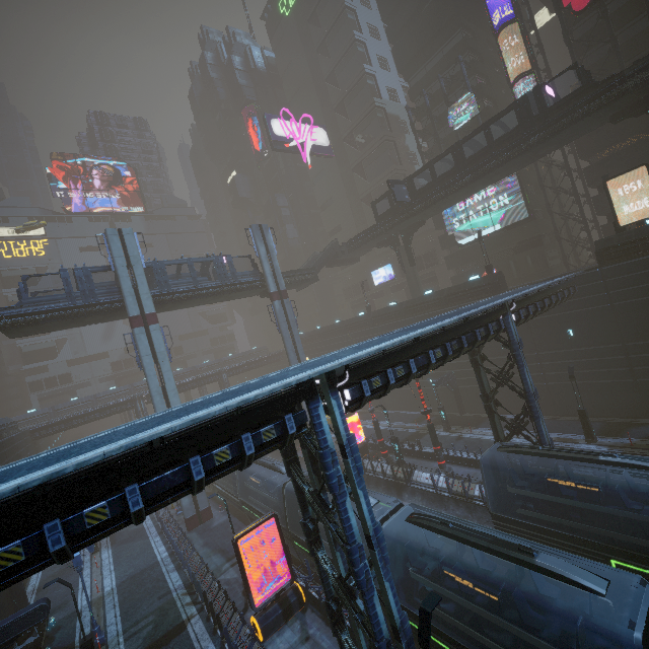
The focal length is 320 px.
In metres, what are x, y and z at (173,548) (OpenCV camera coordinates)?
(-11.45, 17.00, 24.67)

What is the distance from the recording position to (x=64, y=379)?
7681 centimetres

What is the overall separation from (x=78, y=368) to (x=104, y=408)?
41598 mm

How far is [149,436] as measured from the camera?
22.3ft

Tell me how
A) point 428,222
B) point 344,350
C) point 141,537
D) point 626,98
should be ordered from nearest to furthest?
point 344,350 → point 626,98 → point 141,537 → point 428,222

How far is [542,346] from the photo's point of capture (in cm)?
2923

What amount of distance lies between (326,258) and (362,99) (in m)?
33.6

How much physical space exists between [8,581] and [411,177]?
3992cm

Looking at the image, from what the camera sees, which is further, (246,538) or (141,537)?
(141,537)

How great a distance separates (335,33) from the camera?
192 feet

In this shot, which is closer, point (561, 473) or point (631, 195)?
point (561, 473)

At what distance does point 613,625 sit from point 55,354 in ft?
325

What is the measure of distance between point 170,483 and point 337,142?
68.1 m

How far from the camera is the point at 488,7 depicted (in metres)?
35.8

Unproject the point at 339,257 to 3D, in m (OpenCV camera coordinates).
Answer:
(2.06, -9.44, 45.41)

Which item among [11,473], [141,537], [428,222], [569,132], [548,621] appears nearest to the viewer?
[11,473]

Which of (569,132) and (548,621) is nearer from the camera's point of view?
(548,621)

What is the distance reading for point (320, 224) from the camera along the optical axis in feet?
259

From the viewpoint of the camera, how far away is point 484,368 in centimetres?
1994

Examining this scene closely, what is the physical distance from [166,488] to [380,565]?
7254 millimetres

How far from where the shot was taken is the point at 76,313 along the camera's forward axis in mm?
27266

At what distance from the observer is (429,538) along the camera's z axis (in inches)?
523

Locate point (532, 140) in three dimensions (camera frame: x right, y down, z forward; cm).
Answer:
(1734, -1531, 2700)
